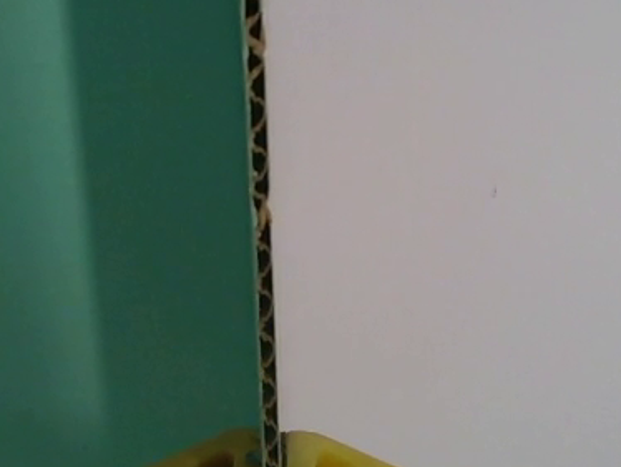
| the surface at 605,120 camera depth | 13 centimetres |
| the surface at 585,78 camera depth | 12 centimetres |
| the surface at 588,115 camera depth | 12 centimetres |
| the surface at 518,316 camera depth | 13 centimetres |
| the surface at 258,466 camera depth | 8 centimetres |
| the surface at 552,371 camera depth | 14 centimetres |
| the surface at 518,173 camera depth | 13 centimetres |
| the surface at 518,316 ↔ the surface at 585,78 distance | 5 centimetres |
